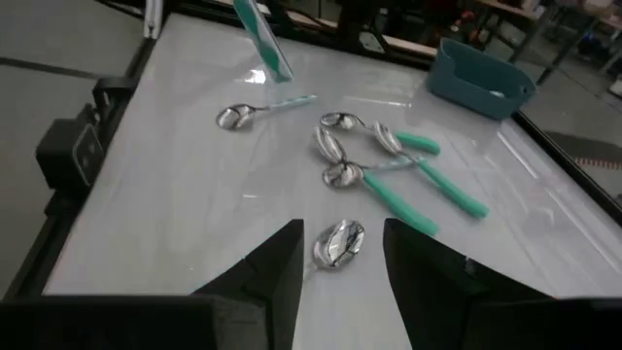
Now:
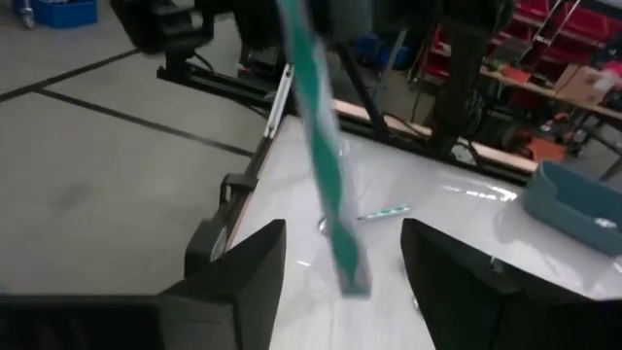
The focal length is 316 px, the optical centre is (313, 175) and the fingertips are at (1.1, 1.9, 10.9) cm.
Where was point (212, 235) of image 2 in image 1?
[74, 132]
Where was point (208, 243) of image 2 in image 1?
[67, 141]
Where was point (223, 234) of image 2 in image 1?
[89, 130]
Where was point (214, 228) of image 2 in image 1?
[75, 126]
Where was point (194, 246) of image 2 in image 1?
[49, 146]
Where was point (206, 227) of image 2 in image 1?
[63, 125]
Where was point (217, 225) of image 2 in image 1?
[79, 122]
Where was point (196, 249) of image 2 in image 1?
[52, 148]
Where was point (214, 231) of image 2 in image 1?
[76, 127]
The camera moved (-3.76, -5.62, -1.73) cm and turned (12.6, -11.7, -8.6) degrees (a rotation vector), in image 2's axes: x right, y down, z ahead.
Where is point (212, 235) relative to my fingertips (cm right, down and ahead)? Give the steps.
Same point in image 1: (74, 132)
Lens distortion: small
With the camera's turn undone = (74, 132) rotated by (-12.6, 11.7, 8.6) degrees = (168, 176)
Parallax in y = 176 − 235 = -59 px
Pixels from centre = 176 − 175 = 1 px
Depth = (focal length × move down − pixels from centre × move ahead) / parallax = (316 × (-5.62) − 1 × (-1.73)) / (-59) = (-1775.92 − (-1.73)) / (-59) = -1774.19 / (-59) = 30.1 cm
Right of the camera = (x − centre x) × depth / focal length = (212 − 313) × 30.1 / 316 = -9.6 cm
Down from the camera = (y − centre y) × depth / focal length = (235 − 175) × 30.1 / 316 = 5.7 cm
Offset = (right, down, depth) − fingertips = (-9.6, 5.7, 30.1) − (1.1, 1.9, 10.9) = (-10.7, 3.8, 19.2) cm
Between the fingers? no
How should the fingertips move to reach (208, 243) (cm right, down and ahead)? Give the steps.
Same point in image 1: (67, 141)
Lens distortion: small
With the camera's turn undone = (67, 141) rotated by (-12.6, 11.7, 8.6) degrees = (161, 183)
Parallax in y = 183 − 243 = -60 px
Pixels from centre = 183 − 175 = 8 px
Depth = (focal length × move down − pixels from centre × move ahead) / parallax = (316 × (-5.62) − 8 × (-1.73)) / (-60) = (-1775.92 − (-13.84)) / (-60) = -1762.08 / (-60) = 29.4 cm
Right of the camera = (x − centre x) × depth / focal length = (208 − 313) × 29.4 / 316 = -9.8 cm
Down from the camera = (y − centre y) × depth / focal length = (243 − 175) × 29.4 / 316 = 6.3 cm
Offset = (right, down, depth) − fingertips = (-9.8, 6.3, 29.4) − (1.1, 1.9, 10.9) = (-10.9, 4.4, 18.5) cm
Between the fingers? no
